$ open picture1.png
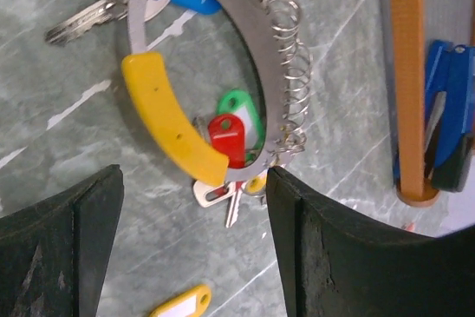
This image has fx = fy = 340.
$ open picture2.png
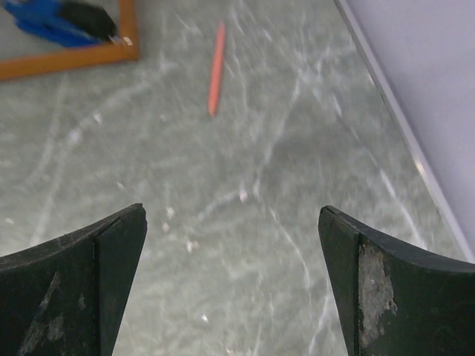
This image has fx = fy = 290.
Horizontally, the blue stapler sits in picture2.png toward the left.
